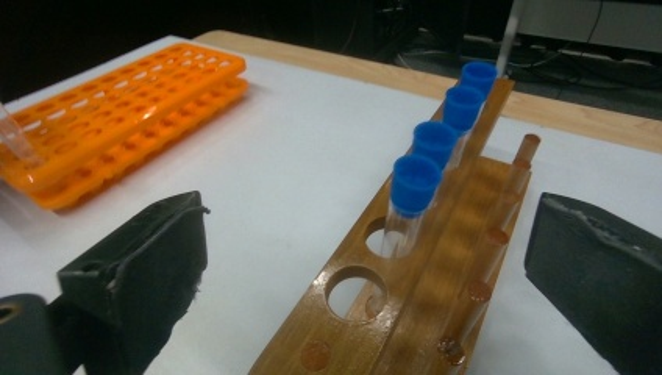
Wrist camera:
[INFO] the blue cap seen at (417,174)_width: 14 mm
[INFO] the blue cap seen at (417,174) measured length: 22 mm
